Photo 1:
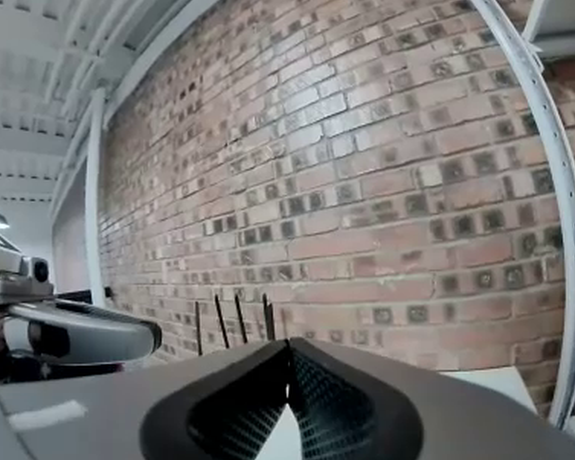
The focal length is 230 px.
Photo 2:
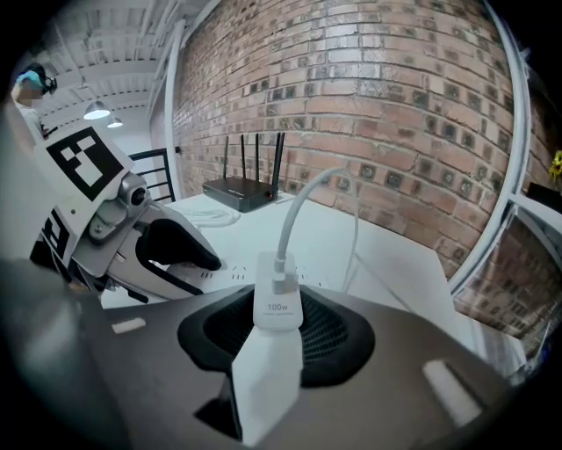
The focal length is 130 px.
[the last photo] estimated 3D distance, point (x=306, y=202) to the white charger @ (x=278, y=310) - 16.5 inches
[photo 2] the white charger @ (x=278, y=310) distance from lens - 3.2 inches
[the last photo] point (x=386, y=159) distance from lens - 11.3 inches
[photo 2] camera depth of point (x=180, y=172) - 52.4 inches
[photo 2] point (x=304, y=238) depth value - 11.3 inches
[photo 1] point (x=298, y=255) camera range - 24.4 inches
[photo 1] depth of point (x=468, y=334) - 15.5 inches
